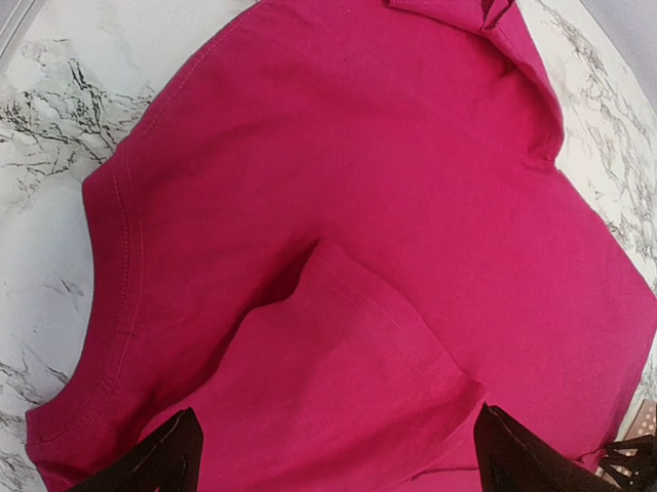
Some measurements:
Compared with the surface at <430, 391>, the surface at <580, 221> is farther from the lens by 4.9 centimetres.
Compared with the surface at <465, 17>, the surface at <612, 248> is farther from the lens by 10.5 centimetres.
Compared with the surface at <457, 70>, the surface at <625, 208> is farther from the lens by 9.9 centimetres.
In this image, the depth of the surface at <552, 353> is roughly 25.6 centimetres.
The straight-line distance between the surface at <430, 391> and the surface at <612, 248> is 25.9 centimetres.
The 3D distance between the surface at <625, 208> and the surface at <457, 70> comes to 27.3 centimetres.
